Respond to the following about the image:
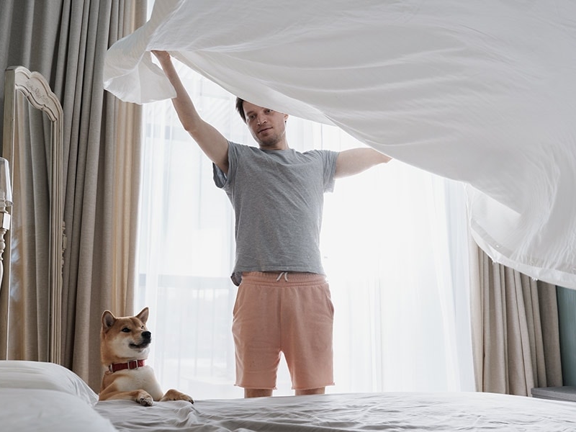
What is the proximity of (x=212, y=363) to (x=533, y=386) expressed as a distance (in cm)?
193

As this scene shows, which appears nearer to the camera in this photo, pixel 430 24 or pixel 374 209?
pixel 430 24

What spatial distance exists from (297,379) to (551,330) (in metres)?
2.47

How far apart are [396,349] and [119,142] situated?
1.92m

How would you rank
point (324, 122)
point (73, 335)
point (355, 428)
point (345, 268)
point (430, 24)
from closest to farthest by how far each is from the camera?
point (355, 428)
point (430, 24)
point (324, 122)
point (73, 335)
point (345, 268)

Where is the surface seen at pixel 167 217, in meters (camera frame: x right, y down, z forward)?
(-0.62, 0.01, 3.10)

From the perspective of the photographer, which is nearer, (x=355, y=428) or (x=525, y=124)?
(x=355, y=428)

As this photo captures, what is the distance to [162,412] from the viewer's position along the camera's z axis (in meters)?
1.20

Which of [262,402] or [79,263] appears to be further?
[79,263]

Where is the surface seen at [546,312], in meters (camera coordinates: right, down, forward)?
(1.61, 0.60, 3.77)

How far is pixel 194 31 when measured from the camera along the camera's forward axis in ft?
4.24

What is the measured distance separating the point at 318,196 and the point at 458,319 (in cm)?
191

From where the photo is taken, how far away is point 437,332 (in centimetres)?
358

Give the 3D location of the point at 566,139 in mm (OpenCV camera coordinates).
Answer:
(574, -158, 1246)

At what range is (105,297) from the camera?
280 cm

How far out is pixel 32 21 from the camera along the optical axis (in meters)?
2.83

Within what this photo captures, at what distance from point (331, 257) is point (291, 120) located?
0.82 meters

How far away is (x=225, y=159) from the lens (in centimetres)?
209

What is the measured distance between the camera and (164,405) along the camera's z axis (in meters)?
1.32

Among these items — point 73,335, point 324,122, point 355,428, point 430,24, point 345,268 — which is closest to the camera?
point 355,428

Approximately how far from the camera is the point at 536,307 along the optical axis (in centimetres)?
372

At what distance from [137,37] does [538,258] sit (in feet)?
3.31

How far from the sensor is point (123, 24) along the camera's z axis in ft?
10.1
